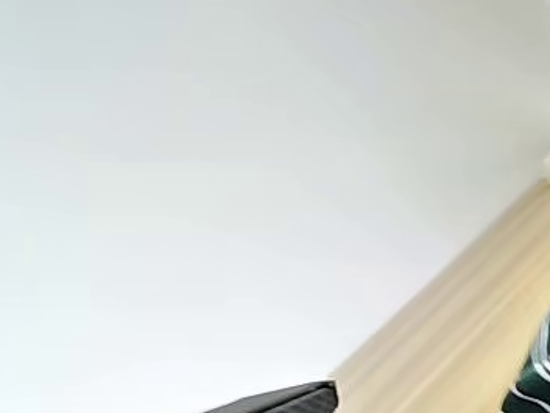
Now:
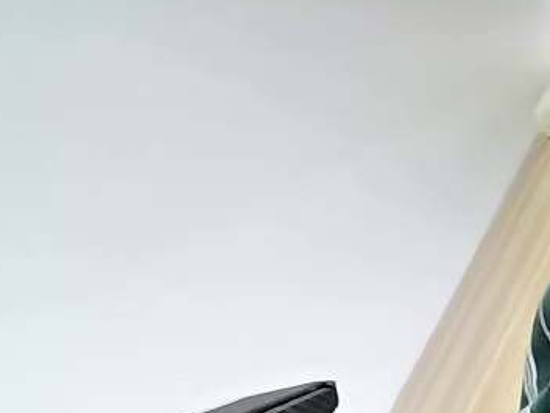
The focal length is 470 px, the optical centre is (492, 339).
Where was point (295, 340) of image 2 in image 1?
[271, 283]
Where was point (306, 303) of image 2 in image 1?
[291, 252]
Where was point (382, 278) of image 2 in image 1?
[367, 252]
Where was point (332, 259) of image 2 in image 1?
[327, 221]
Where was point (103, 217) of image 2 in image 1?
[127, 115]
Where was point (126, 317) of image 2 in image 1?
[119, 212]
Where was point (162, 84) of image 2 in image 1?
[220, 17]
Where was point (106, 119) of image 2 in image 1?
[159, 29]
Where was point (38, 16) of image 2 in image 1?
out of view
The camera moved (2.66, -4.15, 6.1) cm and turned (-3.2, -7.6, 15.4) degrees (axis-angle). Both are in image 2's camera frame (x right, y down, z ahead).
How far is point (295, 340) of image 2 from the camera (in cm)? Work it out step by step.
Same point in image 1: (271, 283)
Lens distortion: small
With the camera's turn undone = (271, 283) rotated by (3.2, 7.6, -15.4) degrees = (332, 310)
Shift in x = 332 - 295 = 37 px
Pixels from centre = 332 - 492 = -160 px
Depth = (focal length · move right - pixels from centre · move ahead) / shift = (470 · 2.66 - (-160) · 6.1) / 37 = (1250.2 - (-976)) / 37 = 2226.2 / 37 = 60.2 cm
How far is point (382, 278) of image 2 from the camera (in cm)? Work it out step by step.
Same point in image 1: (367, 252)
Lens distortion: small
With the camera's turn undone = (367, 252) rotated by (3.2, 7.6, -15.4) degrees = (409, 255)
Shift in x = 409 - 382 = 27 px
Pixels from centre = 409 - 492 = -83 px
Depth = (focal length · move right - pixels from centre · move ahead) / shift = (470 · 2.66 - (-83) · 6.1) / 27 = (1250.2 - (-506.3)) / 27 = 1756.5 / 27 = 65.1 cm
